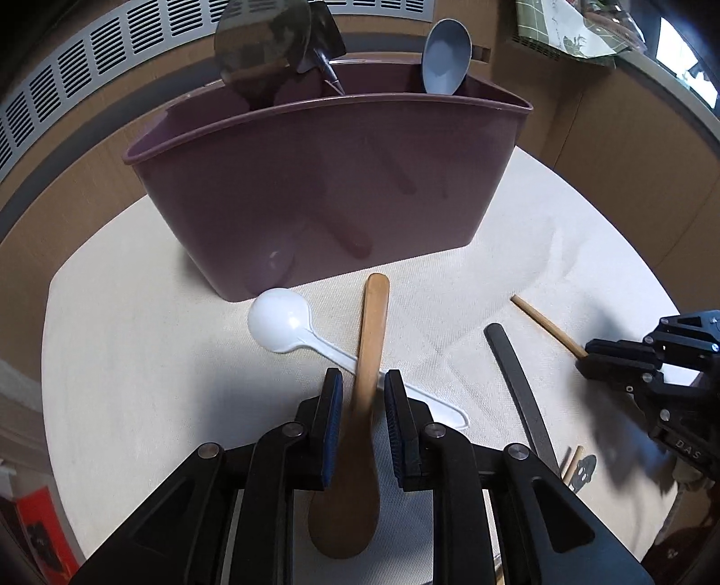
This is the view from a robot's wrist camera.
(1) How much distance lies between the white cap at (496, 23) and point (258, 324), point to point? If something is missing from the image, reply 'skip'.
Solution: skip
(2) is there a maroon utensil holder here
(yes/no)
Solution: yes
